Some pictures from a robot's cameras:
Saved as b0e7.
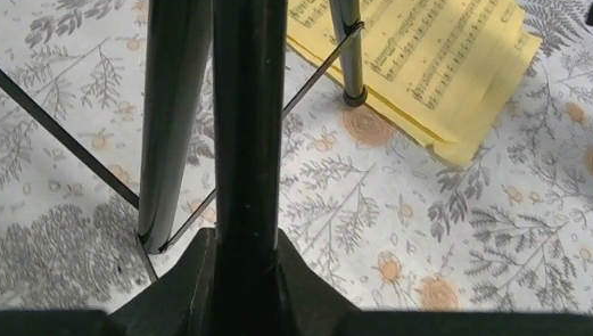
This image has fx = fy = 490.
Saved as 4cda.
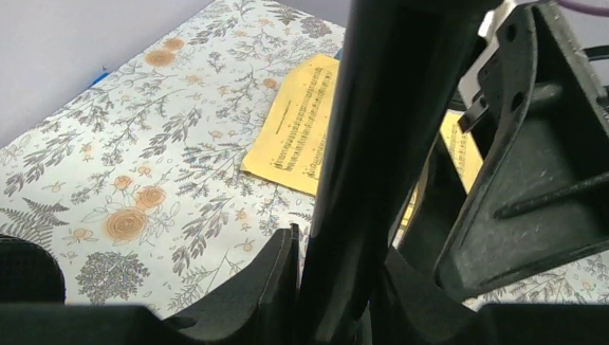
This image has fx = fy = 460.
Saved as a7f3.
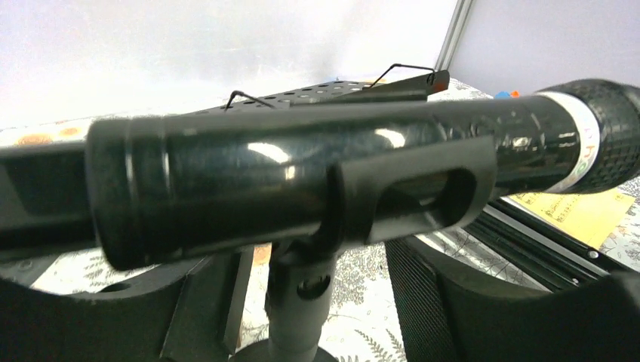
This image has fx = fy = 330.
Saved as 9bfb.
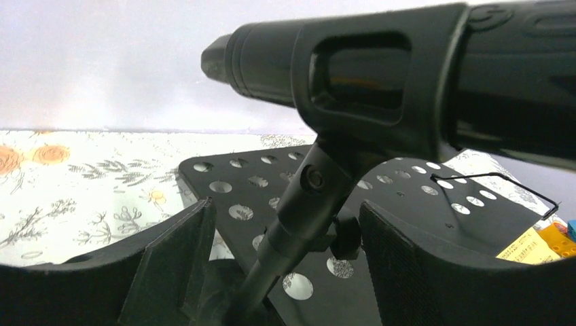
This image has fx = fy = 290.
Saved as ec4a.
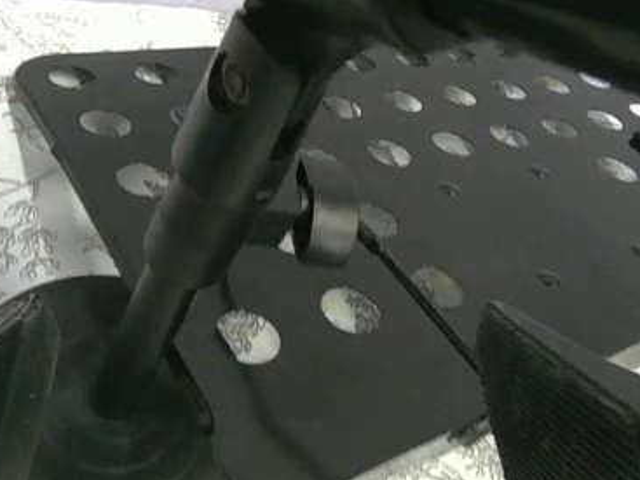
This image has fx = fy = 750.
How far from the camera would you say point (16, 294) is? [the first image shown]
25.8 centimetres
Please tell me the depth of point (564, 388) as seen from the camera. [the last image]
10.6 centimetres
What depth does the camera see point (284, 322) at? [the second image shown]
9.8 centimetres
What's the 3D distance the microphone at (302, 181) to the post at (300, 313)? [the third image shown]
6.2 centimetres
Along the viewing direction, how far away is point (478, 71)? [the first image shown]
45.2 centimetres
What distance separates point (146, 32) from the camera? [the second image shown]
68.8 centimetres
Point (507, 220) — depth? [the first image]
38.5 centimetres
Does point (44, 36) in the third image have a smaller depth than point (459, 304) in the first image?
no
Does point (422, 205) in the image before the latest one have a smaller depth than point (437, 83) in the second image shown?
no
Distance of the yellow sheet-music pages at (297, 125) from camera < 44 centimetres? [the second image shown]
no
